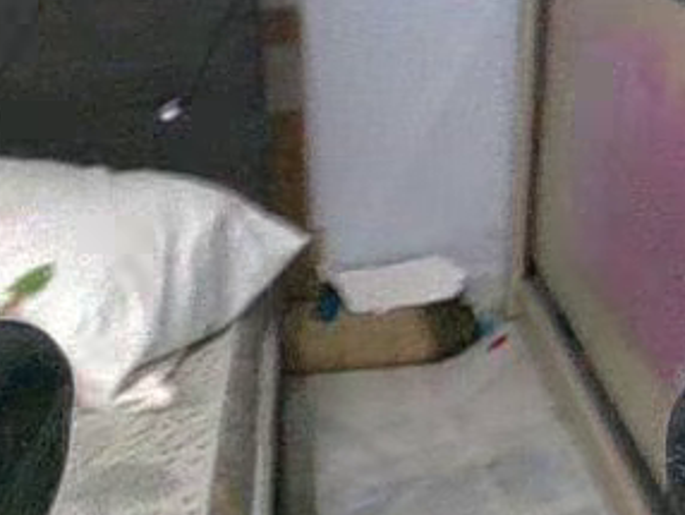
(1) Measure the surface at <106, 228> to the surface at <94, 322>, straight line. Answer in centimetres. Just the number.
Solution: 11.6
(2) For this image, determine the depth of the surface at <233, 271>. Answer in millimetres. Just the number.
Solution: 1049
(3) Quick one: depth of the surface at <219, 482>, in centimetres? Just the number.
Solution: 82.3
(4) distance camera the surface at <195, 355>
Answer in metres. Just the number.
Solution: 0.981
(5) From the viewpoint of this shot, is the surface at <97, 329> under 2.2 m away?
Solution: Yes
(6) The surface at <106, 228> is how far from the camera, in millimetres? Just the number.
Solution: 999
